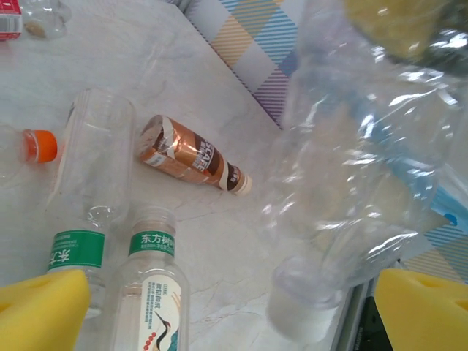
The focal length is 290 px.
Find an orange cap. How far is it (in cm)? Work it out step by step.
Location: (41, 142)
Edges: (40, 130), (40, 162)
Apparent size = 162 - 130 = 32 px
Real size: about 2.9 cm
Distance = focal length * real size / apparent size = 290 * 2.9 / 32 = 26.3 cm
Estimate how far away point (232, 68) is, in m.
0.727
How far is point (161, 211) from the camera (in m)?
0.269
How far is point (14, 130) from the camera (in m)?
0.277
